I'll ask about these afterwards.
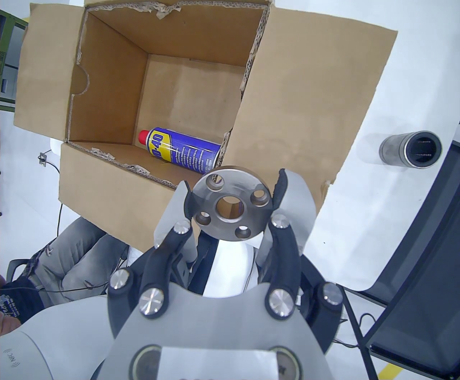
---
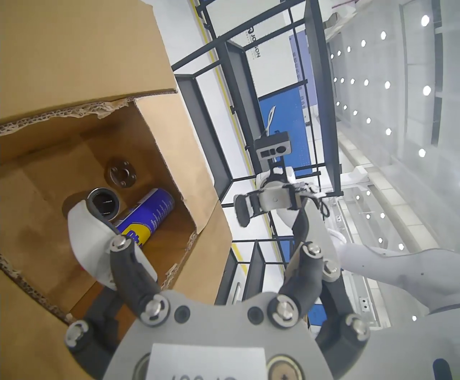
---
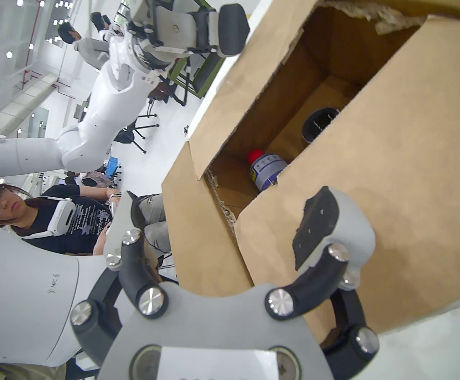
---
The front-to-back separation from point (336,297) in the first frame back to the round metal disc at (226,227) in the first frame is five centimetres.
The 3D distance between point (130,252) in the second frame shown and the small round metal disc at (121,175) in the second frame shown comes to thirty-two centimetres.
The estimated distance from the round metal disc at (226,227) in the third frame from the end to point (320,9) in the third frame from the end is forty-one centimetres.
